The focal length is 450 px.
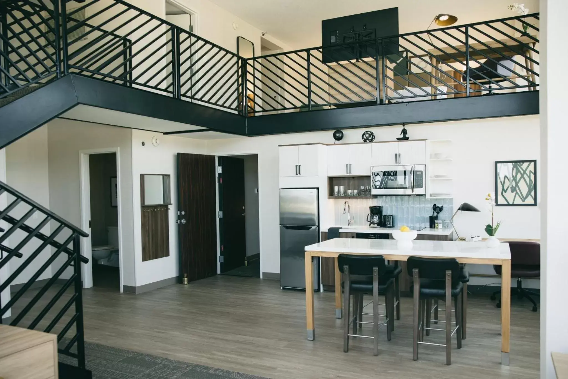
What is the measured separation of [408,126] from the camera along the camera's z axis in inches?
266

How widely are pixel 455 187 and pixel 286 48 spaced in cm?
557

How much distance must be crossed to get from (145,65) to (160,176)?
1.72 metres

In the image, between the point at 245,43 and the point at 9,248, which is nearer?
the point at 9,248

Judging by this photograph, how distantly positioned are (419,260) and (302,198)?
3013 millimetres

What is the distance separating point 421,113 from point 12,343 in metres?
5.24

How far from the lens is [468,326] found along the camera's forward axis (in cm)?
504

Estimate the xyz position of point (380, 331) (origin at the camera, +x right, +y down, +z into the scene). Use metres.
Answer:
(1.06, 1.55, 4.92)

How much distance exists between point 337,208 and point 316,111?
1660 mm

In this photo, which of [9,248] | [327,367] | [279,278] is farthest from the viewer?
[279,278]

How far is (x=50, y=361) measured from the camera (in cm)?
266

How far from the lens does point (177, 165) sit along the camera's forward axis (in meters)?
7.46

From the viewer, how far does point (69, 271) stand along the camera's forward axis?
7461mm

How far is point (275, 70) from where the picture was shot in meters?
10.3

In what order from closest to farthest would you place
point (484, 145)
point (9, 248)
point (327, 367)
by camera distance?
point (9, 248) → point (327, 367) → point (484, 145)

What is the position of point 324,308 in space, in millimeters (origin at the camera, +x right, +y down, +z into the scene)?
(532, 1552, 5859)

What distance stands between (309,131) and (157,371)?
162 inches

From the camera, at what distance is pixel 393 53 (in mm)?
6449

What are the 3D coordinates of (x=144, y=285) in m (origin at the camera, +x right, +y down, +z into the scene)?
(-2.12, 1.46, 6.86)

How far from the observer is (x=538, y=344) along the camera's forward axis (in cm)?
440

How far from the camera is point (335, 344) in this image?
14.9ft

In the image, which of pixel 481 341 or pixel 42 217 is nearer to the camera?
pixel 481 341

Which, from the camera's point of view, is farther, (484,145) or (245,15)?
(245,15)
